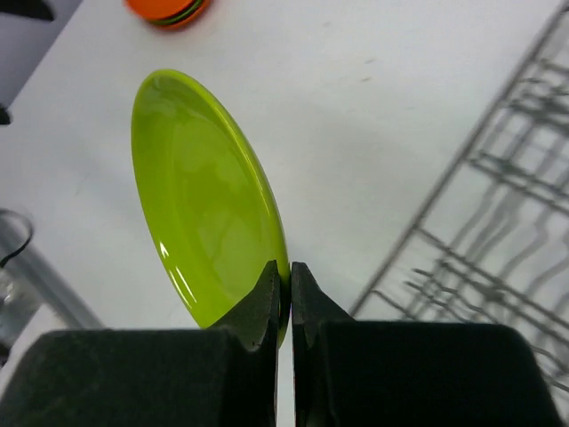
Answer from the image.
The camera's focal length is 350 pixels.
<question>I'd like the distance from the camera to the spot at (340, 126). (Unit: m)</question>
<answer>Around 0.454 m.</answer>
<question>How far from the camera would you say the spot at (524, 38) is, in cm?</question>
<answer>40.9 cm.</answer>
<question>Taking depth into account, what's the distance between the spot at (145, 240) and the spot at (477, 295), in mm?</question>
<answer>Close to 434 mm.</answer>
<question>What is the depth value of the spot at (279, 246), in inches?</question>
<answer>5.2 in.</answer>
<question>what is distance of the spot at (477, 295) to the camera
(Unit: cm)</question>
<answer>Close to 37.0 cm.</answer>
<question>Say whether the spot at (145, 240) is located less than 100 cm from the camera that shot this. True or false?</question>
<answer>true</answer>
